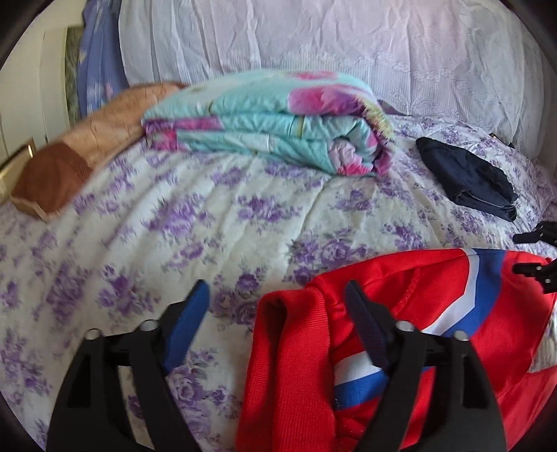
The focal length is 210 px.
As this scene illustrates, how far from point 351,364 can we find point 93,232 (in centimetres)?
26.5

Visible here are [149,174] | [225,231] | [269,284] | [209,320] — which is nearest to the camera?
[209,320]

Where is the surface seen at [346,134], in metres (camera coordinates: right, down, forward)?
(0.093, -0.125, 0.255)

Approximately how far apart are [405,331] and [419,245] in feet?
0.508

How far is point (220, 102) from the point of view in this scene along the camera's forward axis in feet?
0.898

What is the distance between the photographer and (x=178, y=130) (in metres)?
0.311

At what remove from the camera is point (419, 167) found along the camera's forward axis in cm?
35.9

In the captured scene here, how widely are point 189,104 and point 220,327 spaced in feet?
1.091

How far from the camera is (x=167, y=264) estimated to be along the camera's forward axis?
162mm

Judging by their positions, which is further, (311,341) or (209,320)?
(209,320)

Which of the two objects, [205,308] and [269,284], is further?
[269,284]

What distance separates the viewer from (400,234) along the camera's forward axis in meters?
0.193

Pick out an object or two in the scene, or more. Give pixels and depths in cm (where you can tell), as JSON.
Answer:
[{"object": "ribbed red band", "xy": [289, 365]}, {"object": "bed", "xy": [216, 195], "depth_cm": 23.3}]

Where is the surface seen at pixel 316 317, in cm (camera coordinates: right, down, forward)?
(2.4, 5.3, 11.9)

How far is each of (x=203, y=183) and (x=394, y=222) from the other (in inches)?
8.81

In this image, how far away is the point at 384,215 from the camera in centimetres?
21.3

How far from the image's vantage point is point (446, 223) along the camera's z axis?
0.770 feet

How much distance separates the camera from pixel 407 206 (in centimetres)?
23.2
